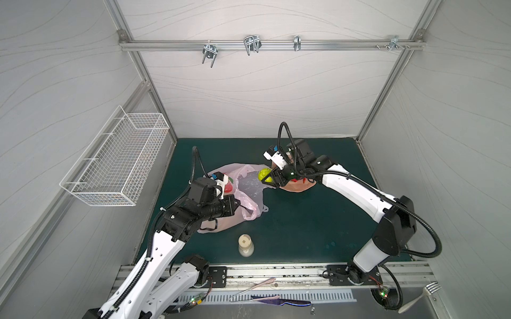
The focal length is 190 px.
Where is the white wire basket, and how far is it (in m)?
(114, 167), 0.703 m
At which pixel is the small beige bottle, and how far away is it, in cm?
(246, 248), 74.6 cm
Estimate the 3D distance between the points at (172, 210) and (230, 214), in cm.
17.7
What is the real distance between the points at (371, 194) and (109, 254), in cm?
91.2
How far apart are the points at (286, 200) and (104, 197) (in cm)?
70.8
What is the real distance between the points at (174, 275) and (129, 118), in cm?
61.6
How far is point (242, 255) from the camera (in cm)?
79.4
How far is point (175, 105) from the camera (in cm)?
107.9
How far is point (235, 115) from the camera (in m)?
1.134
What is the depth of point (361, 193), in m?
0.502
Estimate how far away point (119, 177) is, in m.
0.680
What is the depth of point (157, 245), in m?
0.443
